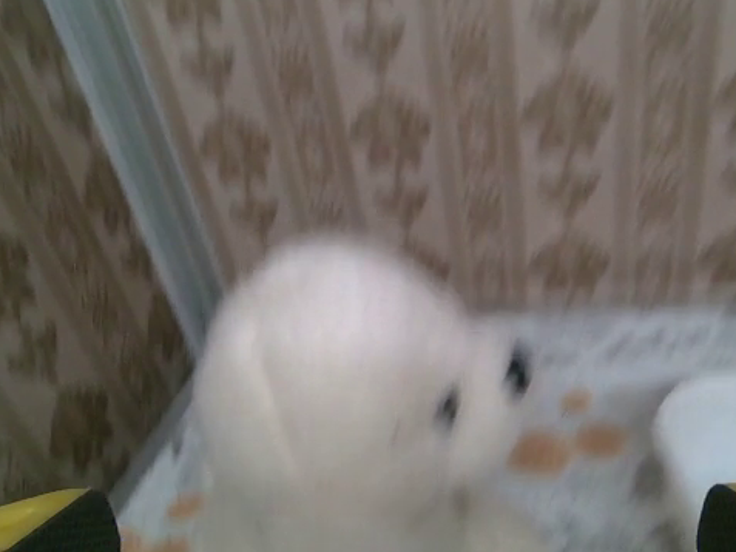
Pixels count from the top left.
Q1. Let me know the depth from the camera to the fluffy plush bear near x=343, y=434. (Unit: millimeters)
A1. 180 mm.

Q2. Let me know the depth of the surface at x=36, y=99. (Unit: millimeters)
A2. 450 mm.

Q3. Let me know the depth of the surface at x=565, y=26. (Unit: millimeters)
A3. 432 mm.

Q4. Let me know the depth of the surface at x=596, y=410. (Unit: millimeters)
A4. 405 mm.

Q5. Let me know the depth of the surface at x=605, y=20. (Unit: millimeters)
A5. 424 mm.

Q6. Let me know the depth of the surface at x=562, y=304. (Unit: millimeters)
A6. 543 mm.

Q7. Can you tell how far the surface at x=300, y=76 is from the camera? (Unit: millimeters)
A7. 495 mm.

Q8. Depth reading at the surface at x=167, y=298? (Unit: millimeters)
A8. 590 mm.

